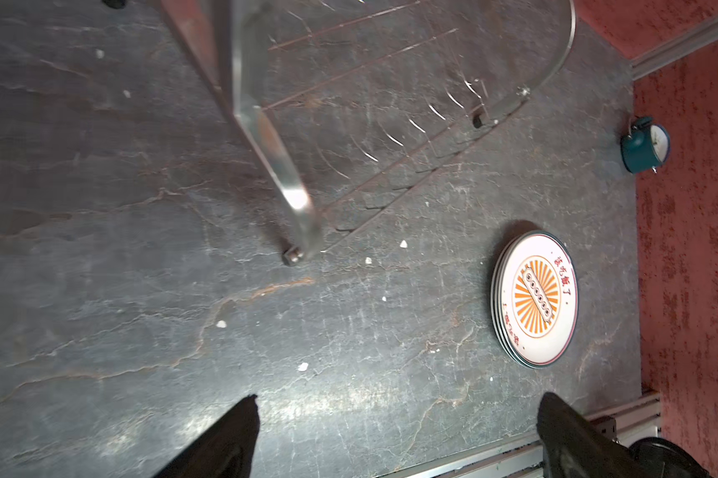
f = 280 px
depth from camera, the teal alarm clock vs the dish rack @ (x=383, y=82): farther
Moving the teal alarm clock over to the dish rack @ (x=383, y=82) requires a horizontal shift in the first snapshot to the left.
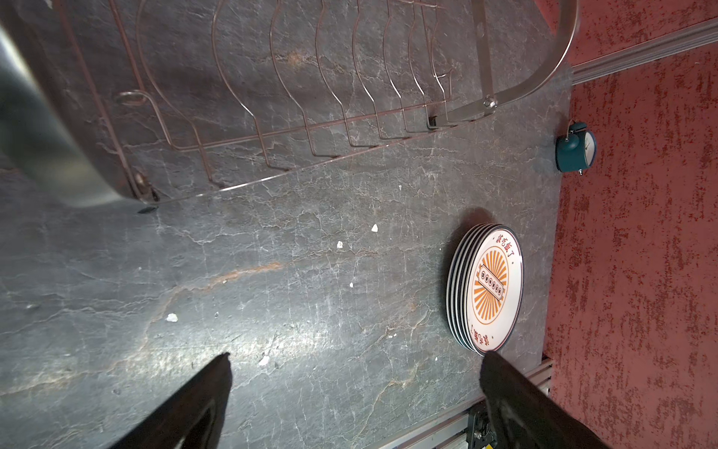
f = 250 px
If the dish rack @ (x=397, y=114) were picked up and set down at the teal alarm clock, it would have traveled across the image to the right.
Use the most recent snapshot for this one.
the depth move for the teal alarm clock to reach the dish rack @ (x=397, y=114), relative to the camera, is closer
